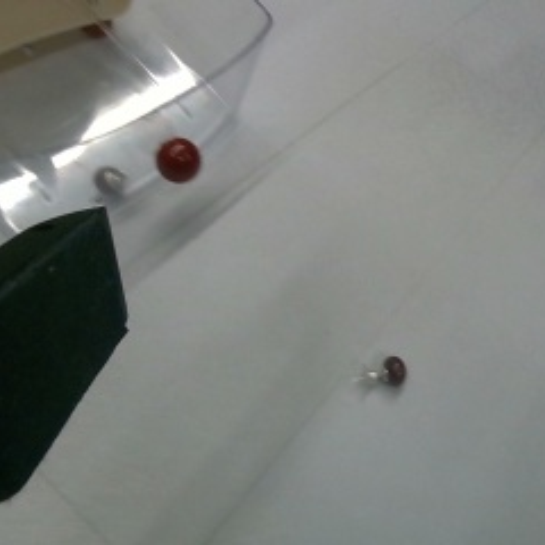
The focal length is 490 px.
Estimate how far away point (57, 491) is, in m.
0.146
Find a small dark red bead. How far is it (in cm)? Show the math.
Pixel: (180, 153)
Edges: (157, 161), (200, 161)
Size in pixels = 200 - 157 = 43 px
Physical size: about 1.6 cm
Depth = focal length * physical size / size in pixels = 490 * 1.6 / 43 = 18.2 cm
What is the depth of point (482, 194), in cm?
25.1
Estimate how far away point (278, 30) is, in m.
0.287
